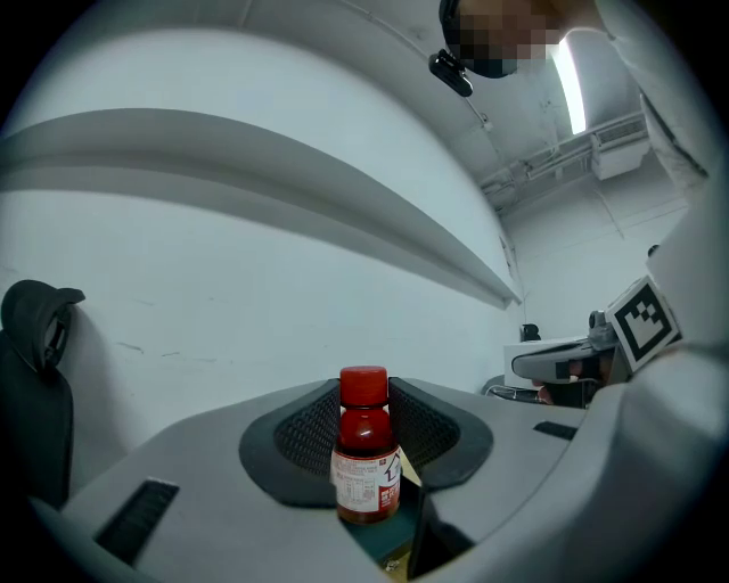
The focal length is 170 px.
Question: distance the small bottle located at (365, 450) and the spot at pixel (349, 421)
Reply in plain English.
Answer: The 3D distance between the small bottle located at (365, 450) and the spot at pixel (349, 421) comes to 22 millimeters.

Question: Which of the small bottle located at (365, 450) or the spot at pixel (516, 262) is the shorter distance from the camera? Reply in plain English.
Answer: The nearer to the camera, of the small bottle located at (365, 450) and the spot at pixel (516, 262), is the small bottle located at (365, 450).

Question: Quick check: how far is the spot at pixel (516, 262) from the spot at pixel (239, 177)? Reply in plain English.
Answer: The segment joining the spot at pixel (516, 262) and the spot at pixel (239, 177) has a length of 3419 millimeters.

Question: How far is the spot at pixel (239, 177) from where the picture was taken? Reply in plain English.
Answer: The range from the camera to the spot at pixel (239, 177) is 372 millimeters.

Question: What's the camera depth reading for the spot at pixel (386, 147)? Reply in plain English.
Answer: In camera coordinates, the spot at pixel (386, 147) has a depth of 542 millimeters.

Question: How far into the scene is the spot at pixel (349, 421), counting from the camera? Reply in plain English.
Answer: From the lens, the spot at pixel (349, 421) is about 98 millimeters away.

